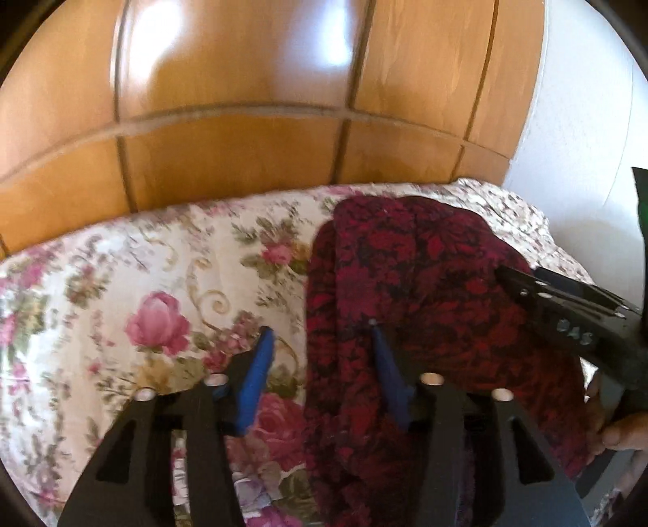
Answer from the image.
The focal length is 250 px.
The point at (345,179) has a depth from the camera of 0.488 metres.
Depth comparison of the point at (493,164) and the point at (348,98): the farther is the point at (493,164).
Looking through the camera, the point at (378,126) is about 0.428 metres away.
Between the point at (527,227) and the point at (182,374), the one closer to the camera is the point at (182,374).
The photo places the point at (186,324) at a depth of 0.183 metres.
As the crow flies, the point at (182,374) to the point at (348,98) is 0.462 metres.
